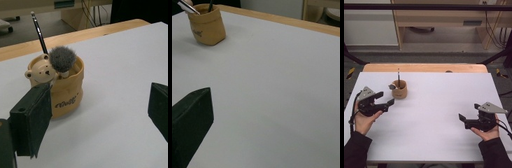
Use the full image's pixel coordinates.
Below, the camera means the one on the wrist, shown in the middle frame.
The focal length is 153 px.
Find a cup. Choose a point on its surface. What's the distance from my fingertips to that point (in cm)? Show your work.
Where the fingertips would meet: pixel (278, 92), depth ≈ 11.2 cm
Cup: pixel (207, 25), depth ≈ 34.7 cm
Ahead = object depth − fingertip depth = 34.7 − 11.2 = 23.5 cm
Right of the fingertips ≈ -14.5 cm
Down from the fingertips ≈ -14.0 cm
Distance = √(ahead² + right² + down²) = √(23.5² + (-14.5)² + (-14.0)²) = 31.0 cm
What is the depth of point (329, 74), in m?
0.282
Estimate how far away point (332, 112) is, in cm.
22.3
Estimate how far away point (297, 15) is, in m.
1.463
